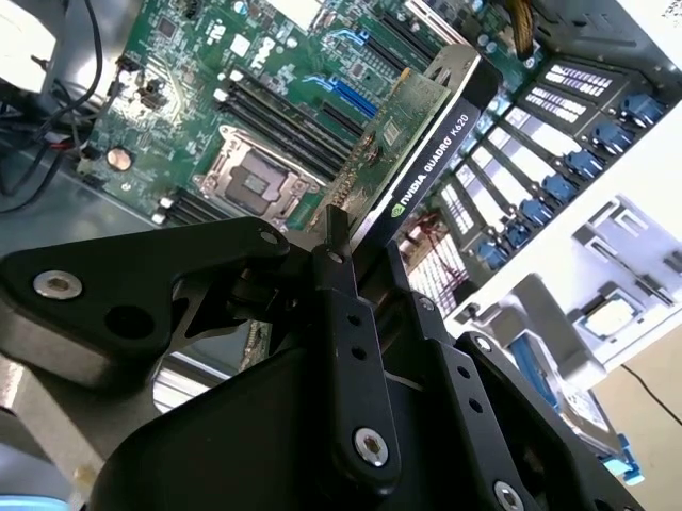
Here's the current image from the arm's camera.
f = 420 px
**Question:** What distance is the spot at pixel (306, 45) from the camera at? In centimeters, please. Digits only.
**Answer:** 33.4

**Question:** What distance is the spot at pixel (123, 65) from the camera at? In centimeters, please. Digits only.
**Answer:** 33.8

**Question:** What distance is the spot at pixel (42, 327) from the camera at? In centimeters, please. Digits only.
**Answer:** 6.1

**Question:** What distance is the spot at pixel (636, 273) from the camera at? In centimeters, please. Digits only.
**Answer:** 46.0

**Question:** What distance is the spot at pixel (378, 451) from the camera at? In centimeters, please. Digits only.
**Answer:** 6.4

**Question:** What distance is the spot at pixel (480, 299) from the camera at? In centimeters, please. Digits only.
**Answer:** 27.9

